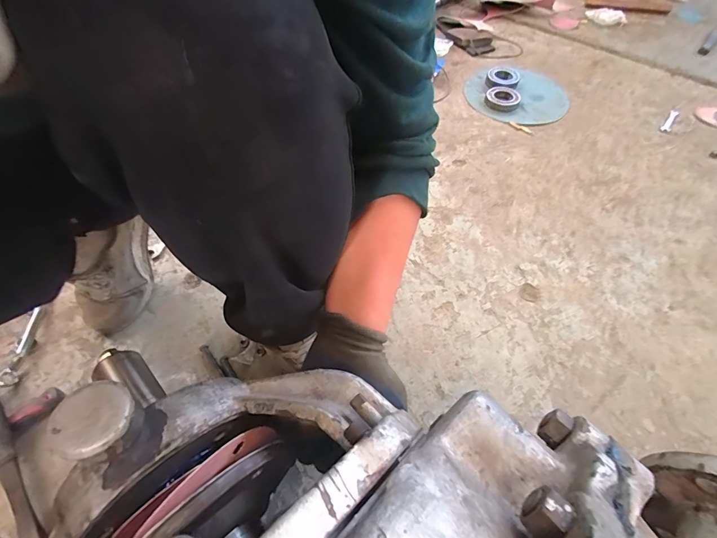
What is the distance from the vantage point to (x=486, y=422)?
0.239m

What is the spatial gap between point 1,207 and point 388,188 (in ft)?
1.321

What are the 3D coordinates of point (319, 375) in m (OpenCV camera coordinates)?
(-0.034, 0.095, 0.315)

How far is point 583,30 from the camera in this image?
1.248 m

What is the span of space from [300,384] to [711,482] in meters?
0.332

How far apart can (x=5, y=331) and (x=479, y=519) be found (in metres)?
0.818

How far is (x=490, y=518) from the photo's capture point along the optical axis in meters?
0.188

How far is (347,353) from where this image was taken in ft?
1.173

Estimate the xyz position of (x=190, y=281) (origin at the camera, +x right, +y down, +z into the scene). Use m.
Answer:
(-0.331, 0.025, 0.696)

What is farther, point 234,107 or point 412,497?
point 412,497

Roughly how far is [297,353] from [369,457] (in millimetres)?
314

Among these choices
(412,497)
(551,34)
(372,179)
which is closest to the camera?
(412,497)

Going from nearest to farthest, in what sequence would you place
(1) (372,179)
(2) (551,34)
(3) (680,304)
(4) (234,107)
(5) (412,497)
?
1. (4) (234,107)
2. (5) (412,497)
3. (1) (372,179)
4. (3) (680,304)
5. (2) (551,34)

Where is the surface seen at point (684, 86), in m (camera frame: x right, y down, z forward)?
(0.940, -0.527, 1.022)

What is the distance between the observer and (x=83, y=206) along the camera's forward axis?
0.405 metres

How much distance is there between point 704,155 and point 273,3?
3.924 feet

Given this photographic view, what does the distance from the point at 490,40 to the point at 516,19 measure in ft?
0.625

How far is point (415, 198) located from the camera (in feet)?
1.136

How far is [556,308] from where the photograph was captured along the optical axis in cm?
66.8

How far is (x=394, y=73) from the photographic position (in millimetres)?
253

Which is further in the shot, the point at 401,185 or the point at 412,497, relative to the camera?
the point at 401,185

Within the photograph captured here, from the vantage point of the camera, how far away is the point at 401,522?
6.40 inches

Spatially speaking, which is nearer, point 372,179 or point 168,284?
point 372,179
